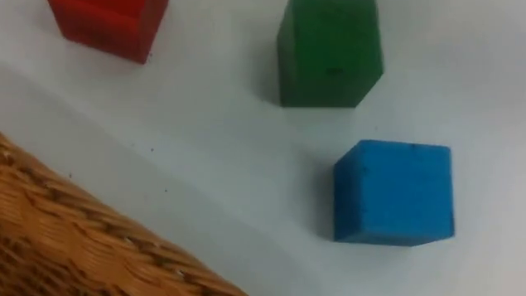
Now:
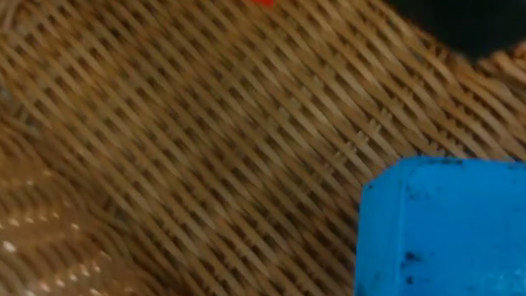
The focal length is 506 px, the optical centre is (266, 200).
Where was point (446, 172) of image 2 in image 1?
moved
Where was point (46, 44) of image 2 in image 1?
out of view
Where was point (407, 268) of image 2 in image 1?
moved
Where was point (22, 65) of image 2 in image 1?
out of view
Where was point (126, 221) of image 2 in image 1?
out of view
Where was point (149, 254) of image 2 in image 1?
out of view
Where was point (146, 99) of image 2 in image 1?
out of view
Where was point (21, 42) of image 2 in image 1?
out of view
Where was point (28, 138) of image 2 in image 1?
out of view
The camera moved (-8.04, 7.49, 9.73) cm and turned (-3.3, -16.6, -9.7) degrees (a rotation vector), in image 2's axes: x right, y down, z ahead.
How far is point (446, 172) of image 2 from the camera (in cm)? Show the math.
Same point in image 1: it moved, so can't triangulate
Depth ≈ 8.1 cm
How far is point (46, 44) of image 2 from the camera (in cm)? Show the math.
Same point in image 1: out of view, so can't triangulate
Depth ≈ 20.0 cm
